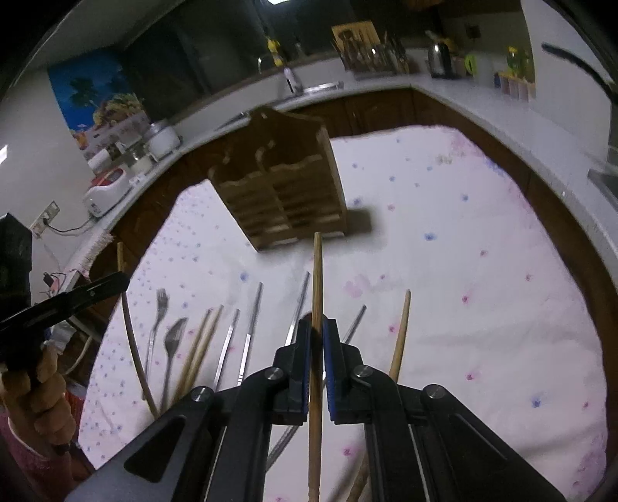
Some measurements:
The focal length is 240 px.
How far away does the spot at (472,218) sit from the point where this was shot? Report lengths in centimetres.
26.6 centimetres
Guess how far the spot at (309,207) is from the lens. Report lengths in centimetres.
29.5 centimetres
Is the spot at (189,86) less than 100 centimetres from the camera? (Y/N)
N
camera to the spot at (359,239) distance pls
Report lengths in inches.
12.0 inches
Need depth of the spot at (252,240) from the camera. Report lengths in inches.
13.5 inches
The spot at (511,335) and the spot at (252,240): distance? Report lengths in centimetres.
34.9 centimetres
